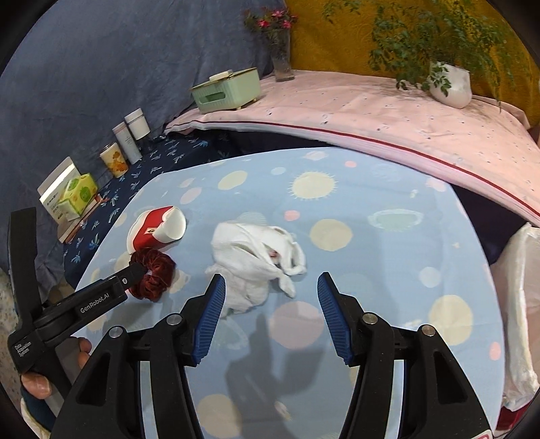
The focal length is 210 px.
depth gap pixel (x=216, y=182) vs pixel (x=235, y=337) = 0.186 metres.
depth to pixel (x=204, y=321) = 0.079 metres.
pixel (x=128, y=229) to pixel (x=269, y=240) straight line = 0.337 metres.
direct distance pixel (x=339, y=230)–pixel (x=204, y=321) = 0.186 metres.
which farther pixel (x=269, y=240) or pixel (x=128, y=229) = Pixel (x=128, y=229).
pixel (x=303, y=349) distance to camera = 0.154 metres.
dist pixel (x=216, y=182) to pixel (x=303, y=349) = 0.303 metres.
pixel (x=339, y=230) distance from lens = 0.228 metres.
